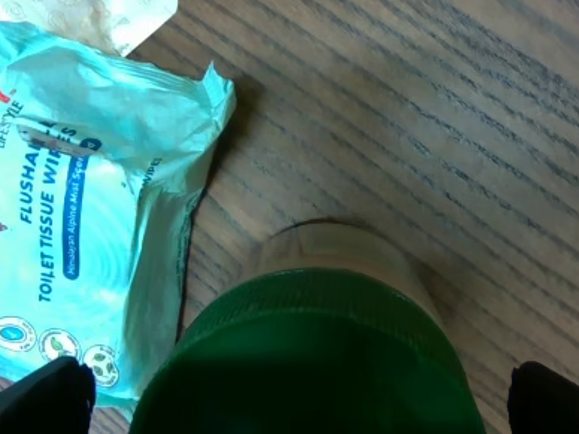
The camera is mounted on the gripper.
point 3,69 distance from lens:
13.2 cm
foreground pick, point 85,139 vs point 51,340:
point 85,139
distance between point 85,139 and point 23,193:
2.3 cm
camera range to point 364,222:
16.2 cm
which farther point 117,26 vs point 23,193:
point 117,26
range to point 3,185:
13.3 cm
